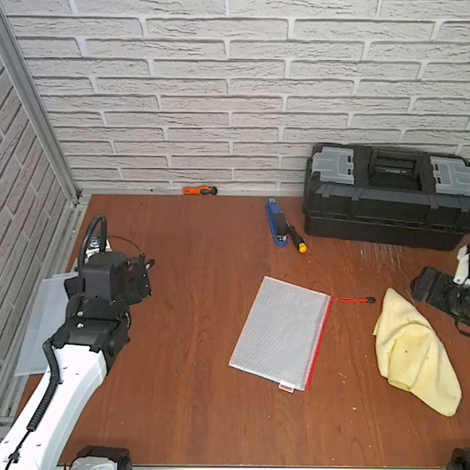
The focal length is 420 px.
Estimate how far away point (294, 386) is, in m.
0.879
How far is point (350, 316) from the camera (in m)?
0.985
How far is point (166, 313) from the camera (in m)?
0.986
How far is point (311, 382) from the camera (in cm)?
88.2
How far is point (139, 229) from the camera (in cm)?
115.2
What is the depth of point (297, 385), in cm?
88.0
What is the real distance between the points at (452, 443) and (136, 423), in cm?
61.5
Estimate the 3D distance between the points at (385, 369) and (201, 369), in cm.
38.8
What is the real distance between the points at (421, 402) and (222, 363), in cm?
41.7
